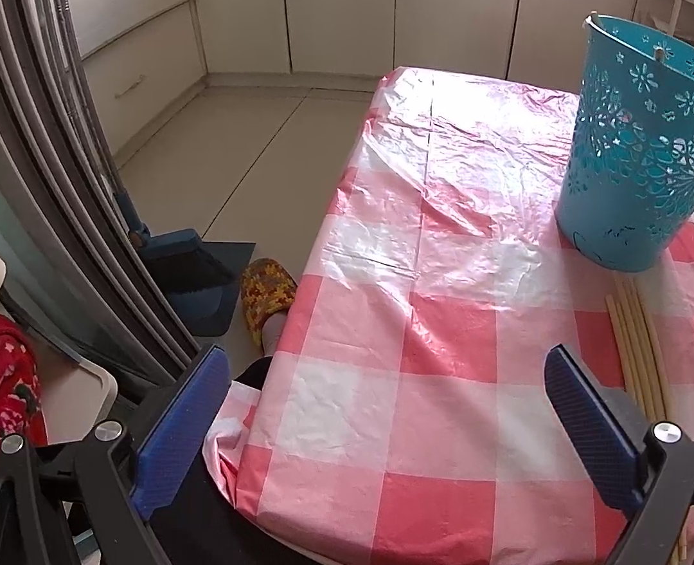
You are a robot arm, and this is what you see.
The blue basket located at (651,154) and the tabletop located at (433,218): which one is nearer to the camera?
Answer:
The blue basket
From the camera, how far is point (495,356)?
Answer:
About 8 inches
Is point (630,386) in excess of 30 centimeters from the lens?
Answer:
No
